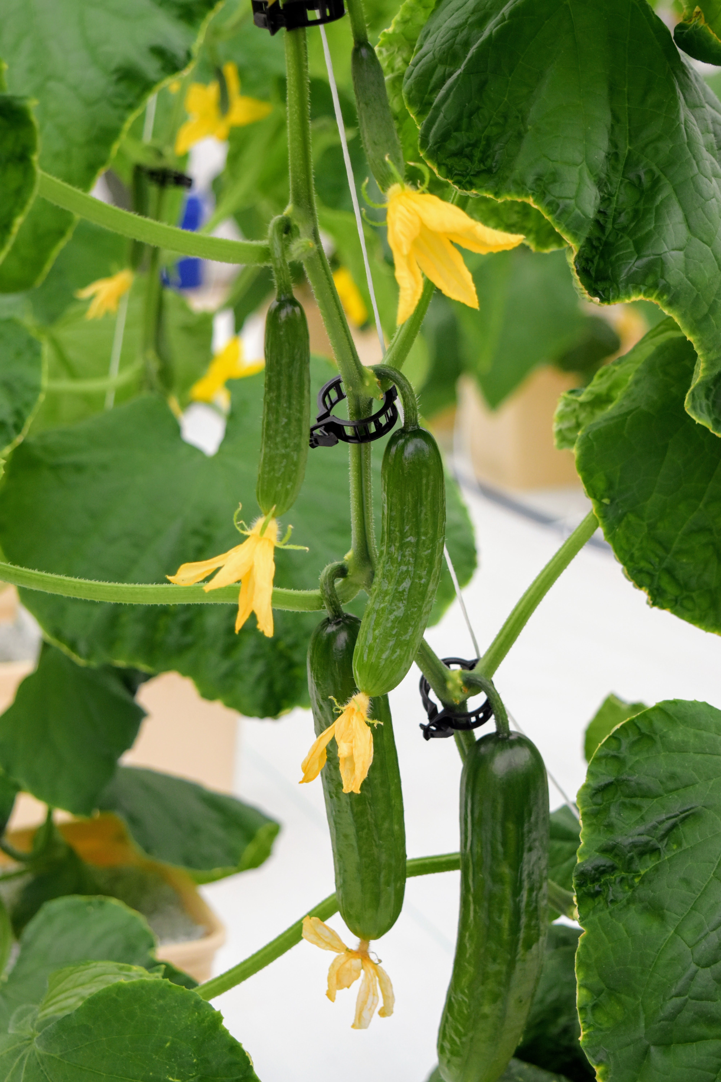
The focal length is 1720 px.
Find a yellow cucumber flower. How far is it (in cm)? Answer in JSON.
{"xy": [435, 246], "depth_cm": 58.9}
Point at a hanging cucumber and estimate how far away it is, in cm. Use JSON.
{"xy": [370, 807], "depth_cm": 62.7}
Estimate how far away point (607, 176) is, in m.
0.597
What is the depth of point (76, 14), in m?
0.667
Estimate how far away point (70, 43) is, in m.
0.666
